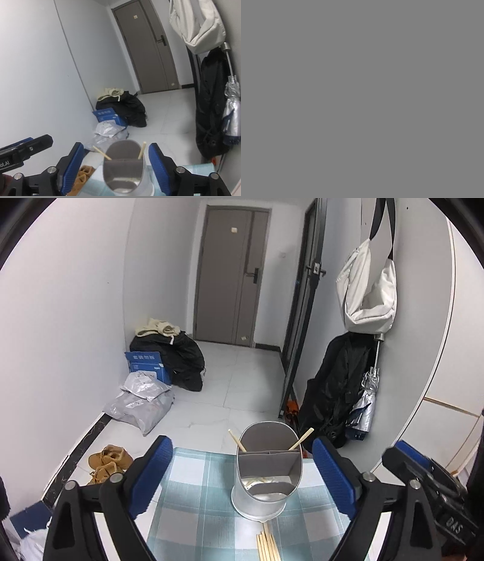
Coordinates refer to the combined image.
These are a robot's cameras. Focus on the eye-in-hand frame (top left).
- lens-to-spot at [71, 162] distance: 8.4 centimeters
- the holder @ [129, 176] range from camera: 26.2 centimeters
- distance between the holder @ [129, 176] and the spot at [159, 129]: 112.9 centimeters
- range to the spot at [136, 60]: 253.0 centimeters
